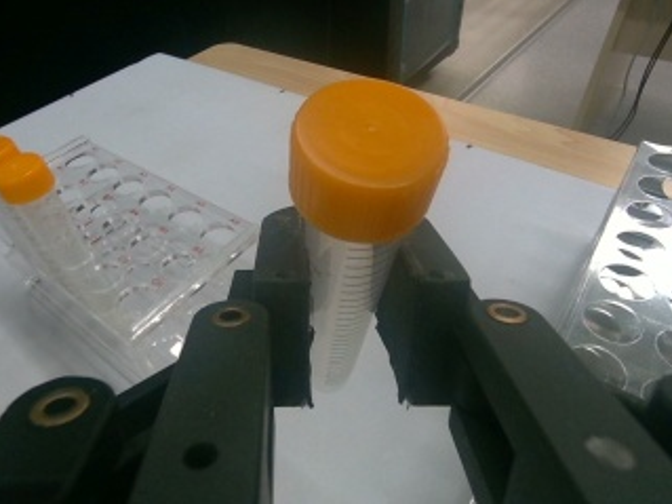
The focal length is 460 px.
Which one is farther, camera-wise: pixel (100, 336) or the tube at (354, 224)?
pixel (100, 336)
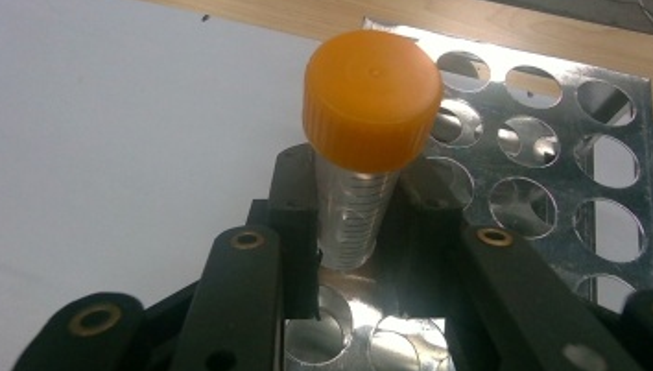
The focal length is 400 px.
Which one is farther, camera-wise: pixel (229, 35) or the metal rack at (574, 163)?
pixel (229, 35)
